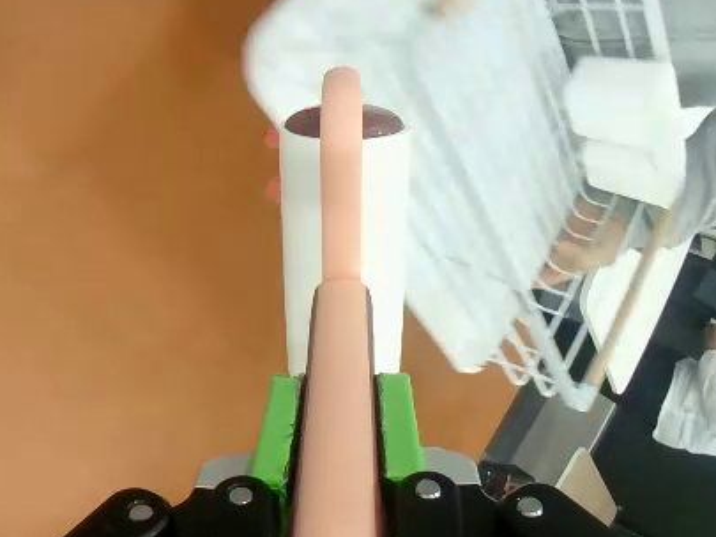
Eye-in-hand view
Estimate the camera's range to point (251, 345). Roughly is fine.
61 centimetres

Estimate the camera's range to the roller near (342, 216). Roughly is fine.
17 centimetres

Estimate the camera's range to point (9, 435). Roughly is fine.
44 centimetres

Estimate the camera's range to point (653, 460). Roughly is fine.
415 centimetres

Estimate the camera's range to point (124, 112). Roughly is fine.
44 centimetres

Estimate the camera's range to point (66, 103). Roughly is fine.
40 centimetres

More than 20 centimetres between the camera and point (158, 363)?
yes

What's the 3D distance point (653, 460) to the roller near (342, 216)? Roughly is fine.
473 centimetres

